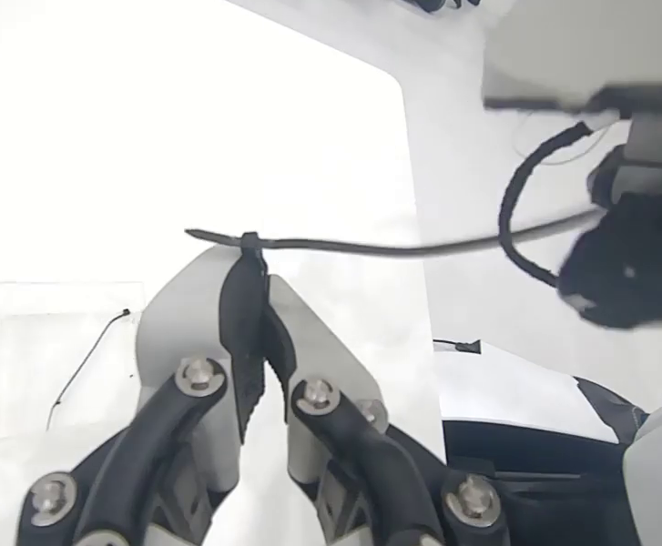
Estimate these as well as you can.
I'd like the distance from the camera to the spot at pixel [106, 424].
253 mm

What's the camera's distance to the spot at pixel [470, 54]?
2386 mm

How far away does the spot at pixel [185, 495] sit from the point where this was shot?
79 mm

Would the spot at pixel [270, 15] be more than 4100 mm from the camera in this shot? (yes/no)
no

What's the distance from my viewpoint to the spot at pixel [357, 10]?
2089 mm

